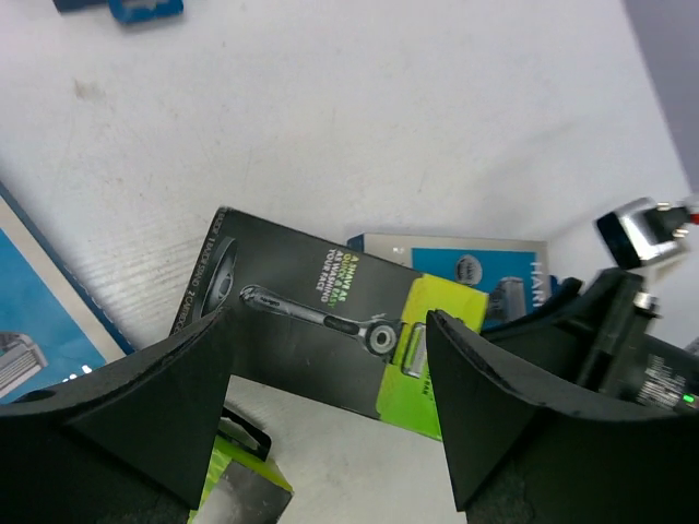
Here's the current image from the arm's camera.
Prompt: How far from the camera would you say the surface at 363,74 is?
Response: 38.3 centimetres

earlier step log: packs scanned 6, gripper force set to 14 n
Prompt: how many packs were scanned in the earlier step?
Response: 6 packs were scanned.

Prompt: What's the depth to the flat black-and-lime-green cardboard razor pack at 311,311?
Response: 26.4 centimetres

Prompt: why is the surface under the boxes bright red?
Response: it isn't red, the surface is white with some scuff marks.

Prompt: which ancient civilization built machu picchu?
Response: the inca built machu picchu.

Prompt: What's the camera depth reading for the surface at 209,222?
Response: 32.1 centimetres

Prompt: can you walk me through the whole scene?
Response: a gripper with two dark fingers is reaching over a scuffed white surface with several retail packs on it. a black and lime green pack with a razor pictured on it lies in the middle, partly over a blue and beige one. there's another blue pack at the left edge, a green and dark one near the bottom, and a bit of something blue at the top.

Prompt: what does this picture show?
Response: it shows a gripper's dark fingers above a white surface with a few boxed products lying on it, including a black and green one with a razor on the front.

